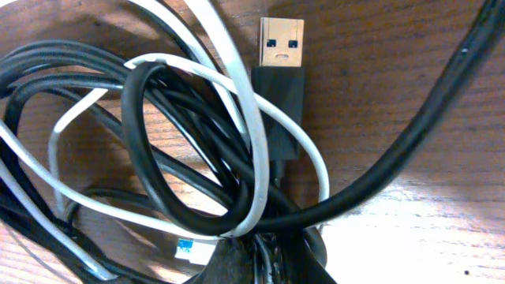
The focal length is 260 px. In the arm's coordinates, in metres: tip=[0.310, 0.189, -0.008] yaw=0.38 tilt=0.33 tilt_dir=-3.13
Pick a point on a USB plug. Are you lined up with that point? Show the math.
USB plug: at (282, 43)
Where the gripper would land: (254, 225)
Offset right in the picture ≈ 0.009 m
Offset up in the picture ≈ 0.066 m
Picture right, in the arm's axes = (cos(yaw), sin(yaw)) = (cos(0.38), sin(0.38)) = (0.929, 0.371)
Picture up, in the arm's axes = (-sin(yaw), cos(yaw)) = (-0.371, 0.929)
Move = offset right × picture right + offset up × picture up = 0.009 × (0.929, 0.371) + 0.066 × (-0.371, 0.929) = (-0.016, 0.065) m
Target = tip + move = (0.310, 0.189) + (-0.016, 0.065) = (0.294, 0.254) m
Length of the move = √((-0.016)² + 0.065²) = 0.067 m
Lined up (within 0.02 m)? 0.067 ≥ 0.02, so no
